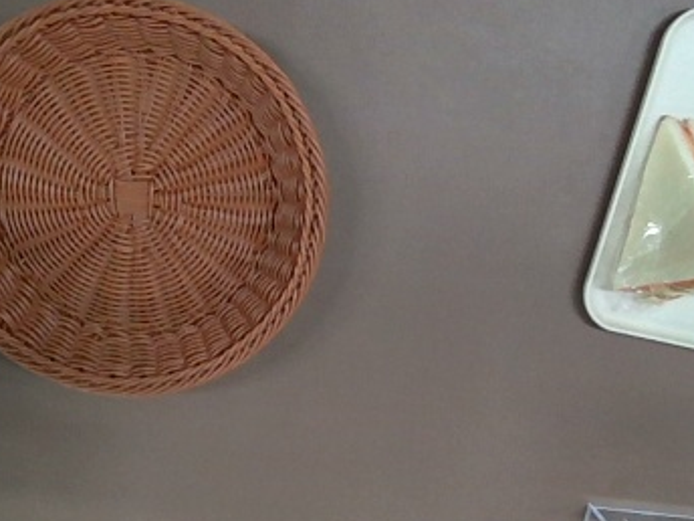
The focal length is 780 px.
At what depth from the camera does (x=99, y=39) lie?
0.56m

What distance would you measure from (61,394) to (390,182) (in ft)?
1.06

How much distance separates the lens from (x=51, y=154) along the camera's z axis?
0.58 meters

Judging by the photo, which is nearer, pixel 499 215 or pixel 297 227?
pixel 297 227

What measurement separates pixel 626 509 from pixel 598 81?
377mm

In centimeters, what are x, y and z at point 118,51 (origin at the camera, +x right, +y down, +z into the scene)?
(-17.0, -15.5, 57.2)

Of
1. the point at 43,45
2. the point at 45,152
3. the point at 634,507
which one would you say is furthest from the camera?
the point at 634,507

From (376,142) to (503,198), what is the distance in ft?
0.37

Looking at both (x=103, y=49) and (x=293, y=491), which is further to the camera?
(x=293, y=491)

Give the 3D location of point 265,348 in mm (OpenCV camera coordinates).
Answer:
(-69, 73, 648)

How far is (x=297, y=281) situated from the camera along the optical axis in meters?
0.58

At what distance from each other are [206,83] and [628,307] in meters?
0.39

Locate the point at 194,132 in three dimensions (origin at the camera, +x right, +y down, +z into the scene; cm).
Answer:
(-11.7, -9.8, 59.2)

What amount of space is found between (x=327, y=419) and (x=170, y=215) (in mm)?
218

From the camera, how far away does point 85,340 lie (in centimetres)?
60.3

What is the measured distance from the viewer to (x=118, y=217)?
1.971 feet

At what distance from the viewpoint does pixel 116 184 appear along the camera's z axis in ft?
1.95

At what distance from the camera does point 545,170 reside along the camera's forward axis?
0.64 metres

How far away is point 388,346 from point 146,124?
0.27 m

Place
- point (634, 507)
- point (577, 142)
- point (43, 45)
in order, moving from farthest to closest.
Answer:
point (634, 507), point (577, 142), point (43, 45)

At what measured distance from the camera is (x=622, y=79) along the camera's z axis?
633mm

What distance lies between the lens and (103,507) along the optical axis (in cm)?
66.2

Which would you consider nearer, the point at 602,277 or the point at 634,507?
the point at 602,277
